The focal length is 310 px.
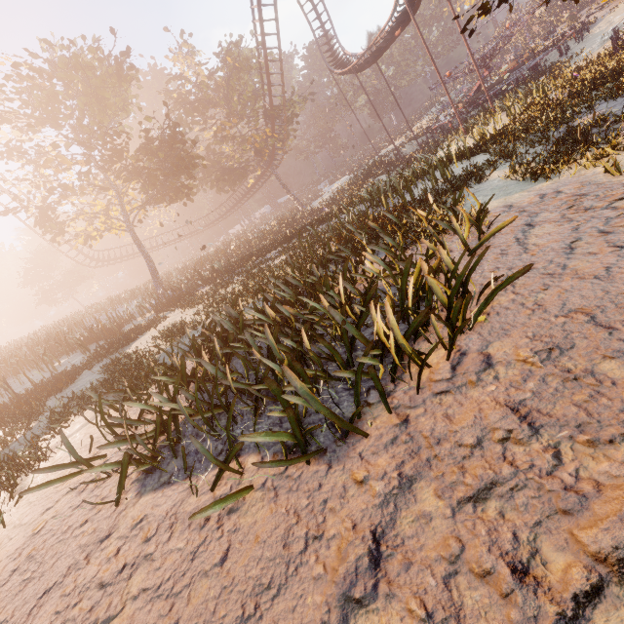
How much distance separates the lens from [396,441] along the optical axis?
7.70 ft

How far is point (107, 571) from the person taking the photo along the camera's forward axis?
262cm

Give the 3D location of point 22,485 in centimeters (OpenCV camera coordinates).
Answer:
(-482, 288, 520)

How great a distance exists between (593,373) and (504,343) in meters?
0.68

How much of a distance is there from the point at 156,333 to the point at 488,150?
14696mm

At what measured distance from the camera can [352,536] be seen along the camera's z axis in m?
1.88

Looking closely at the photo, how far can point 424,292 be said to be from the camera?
4.06m

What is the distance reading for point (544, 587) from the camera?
1.31 meters

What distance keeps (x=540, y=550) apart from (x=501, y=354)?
1.47 m

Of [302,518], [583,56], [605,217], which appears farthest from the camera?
[583,56]

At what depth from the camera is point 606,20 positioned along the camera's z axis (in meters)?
24.6

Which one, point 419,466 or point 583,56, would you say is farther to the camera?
point 583,56

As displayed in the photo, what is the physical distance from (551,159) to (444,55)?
87.6 meters

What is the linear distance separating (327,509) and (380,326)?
5.51 ft

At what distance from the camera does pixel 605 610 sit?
3.86 feet

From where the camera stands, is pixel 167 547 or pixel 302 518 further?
pixel 167 547

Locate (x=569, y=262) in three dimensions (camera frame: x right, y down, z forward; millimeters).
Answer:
(2707, -517, 3275)

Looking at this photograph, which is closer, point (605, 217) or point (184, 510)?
point (184, 510)

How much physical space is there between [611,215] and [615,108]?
7.11 metres

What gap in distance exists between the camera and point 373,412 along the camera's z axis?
2.73m

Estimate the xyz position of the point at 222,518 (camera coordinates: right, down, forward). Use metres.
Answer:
(-0.72, 1.67, 2.53)

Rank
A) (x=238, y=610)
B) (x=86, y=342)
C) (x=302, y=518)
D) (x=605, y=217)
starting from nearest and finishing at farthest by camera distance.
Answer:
(x=238, y=610), (x=302, y=518), (x=605, y=217), (x=86, y=342)

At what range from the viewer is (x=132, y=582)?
2395mm
